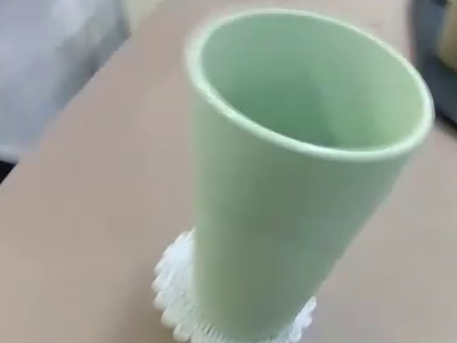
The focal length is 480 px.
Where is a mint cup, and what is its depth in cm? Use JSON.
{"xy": [296, 177], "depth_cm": 13.5}
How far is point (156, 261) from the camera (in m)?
0.28
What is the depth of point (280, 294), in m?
0.20
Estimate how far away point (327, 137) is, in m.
0.19
